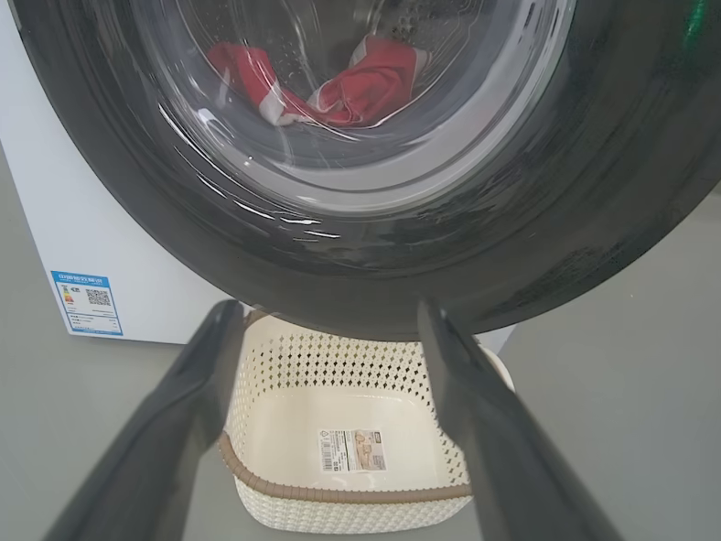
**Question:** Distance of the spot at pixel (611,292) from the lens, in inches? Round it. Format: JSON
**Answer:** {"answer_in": 38}

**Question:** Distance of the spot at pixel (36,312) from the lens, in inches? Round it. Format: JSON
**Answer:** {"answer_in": 24}

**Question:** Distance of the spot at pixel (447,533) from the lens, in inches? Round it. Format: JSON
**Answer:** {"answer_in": 20}

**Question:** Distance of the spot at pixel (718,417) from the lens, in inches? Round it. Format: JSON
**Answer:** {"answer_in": 30}

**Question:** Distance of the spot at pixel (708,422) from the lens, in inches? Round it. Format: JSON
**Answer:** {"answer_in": 30}

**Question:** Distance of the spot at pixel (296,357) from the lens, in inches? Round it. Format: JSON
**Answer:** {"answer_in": 23}

